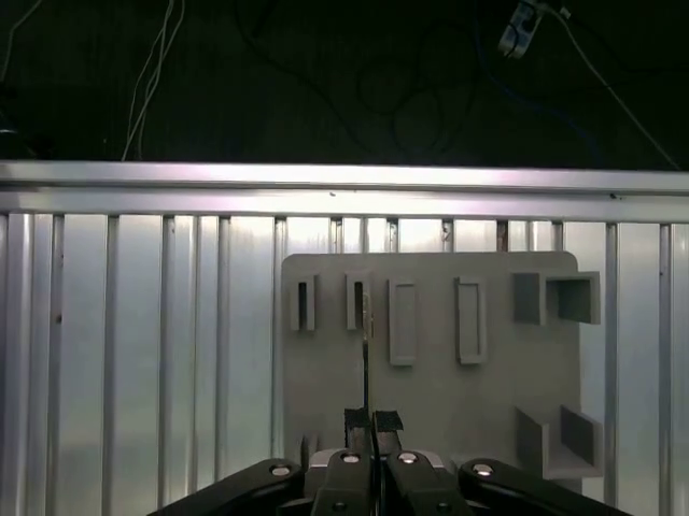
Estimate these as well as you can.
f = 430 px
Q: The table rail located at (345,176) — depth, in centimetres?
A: 30.4 cm
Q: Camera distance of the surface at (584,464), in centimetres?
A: 26.1 cm
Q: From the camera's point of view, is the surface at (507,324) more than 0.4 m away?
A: Nope
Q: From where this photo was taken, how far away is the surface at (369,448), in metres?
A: 0.130 m
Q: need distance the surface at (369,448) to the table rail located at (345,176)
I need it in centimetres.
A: 21.1 cm
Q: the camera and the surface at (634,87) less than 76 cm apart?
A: Nope
